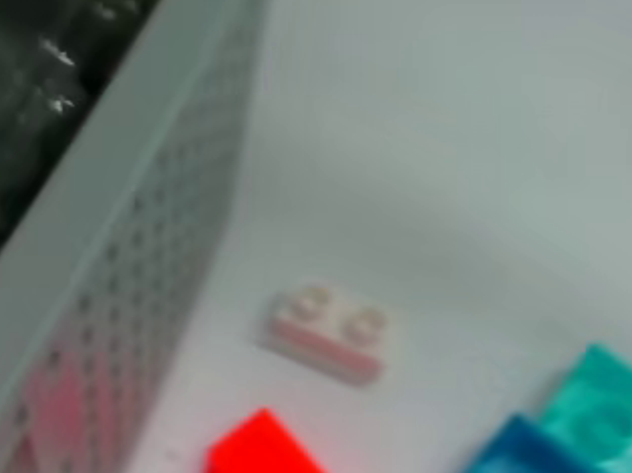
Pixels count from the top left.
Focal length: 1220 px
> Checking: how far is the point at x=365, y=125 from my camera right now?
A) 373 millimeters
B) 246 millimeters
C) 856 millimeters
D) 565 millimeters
A)
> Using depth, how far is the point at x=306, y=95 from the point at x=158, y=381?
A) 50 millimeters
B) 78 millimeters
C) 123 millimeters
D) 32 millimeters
C)
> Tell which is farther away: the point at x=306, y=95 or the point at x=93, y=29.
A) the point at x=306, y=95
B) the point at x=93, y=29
A)
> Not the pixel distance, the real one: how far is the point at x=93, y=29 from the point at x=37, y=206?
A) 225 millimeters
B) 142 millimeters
B)
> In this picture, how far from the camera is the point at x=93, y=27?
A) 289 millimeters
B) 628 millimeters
A)
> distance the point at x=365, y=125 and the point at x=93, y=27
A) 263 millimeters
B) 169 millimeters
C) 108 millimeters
C)
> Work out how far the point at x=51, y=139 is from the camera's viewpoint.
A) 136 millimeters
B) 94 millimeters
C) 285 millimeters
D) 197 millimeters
C)
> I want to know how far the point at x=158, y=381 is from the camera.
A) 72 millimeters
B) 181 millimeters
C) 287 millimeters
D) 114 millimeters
C)
